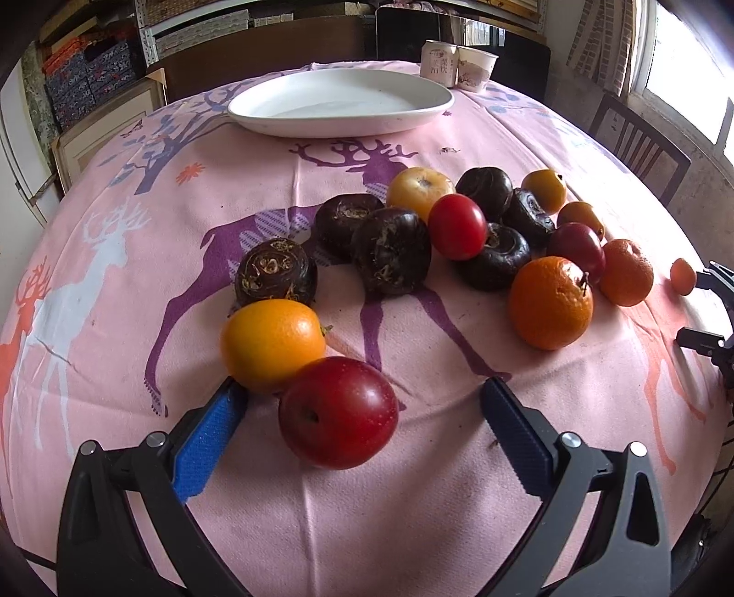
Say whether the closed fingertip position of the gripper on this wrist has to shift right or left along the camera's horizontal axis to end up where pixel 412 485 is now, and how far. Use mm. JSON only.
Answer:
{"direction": "right", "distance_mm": 19}

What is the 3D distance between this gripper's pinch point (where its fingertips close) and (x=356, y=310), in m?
0.03

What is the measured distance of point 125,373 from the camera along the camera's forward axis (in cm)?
11.1

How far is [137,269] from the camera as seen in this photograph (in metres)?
0.15

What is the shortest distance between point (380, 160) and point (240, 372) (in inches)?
7.57

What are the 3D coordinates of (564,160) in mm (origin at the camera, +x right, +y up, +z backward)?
(239, 169, -242)

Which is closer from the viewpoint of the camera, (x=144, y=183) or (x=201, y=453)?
(x=201, y=453)

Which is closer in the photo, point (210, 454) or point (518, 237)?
point (210, 454)

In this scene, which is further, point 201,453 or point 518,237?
point 518,237

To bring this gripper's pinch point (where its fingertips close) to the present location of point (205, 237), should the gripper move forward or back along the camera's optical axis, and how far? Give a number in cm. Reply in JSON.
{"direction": "forward", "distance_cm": 3.3}

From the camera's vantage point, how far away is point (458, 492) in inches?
3.43

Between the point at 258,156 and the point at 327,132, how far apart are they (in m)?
0.07

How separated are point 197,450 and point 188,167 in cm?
26.5

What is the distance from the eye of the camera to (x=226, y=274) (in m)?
0.15

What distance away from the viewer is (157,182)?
0.21 metres

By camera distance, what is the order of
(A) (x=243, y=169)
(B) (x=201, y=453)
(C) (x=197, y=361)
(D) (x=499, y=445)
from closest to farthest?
(B) (x=201, y=453), (D) (x=499, y=445), (C) (x=197, y=361), (A) (x=243, y=169)

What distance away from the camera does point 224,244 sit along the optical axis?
159mm

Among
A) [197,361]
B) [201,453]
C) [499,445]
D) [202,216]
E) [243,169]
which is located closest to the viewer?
[201,453]

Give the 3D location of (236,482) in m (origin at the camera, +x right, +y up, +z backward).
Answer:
(-0.051, -0.073, -0.089)

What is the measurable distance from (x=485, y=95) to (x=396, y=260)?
1.524 feet

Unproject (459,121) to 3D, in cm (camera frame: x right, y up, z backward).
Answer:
(11.6, 21.7, -27.6)

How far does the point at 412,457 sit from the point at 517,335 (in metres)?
0.08

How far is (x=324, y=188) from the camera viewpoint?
0.19 meters

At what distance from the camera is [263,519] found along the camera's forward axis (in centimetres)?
8.1

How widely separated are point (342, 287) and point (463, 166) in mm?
162

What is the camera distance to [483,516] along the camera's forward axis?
7.9cm

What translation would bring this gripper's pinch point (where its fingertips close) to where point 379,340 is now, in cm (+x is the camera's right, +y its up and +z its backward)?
(0.7, 1.7, 0.4)
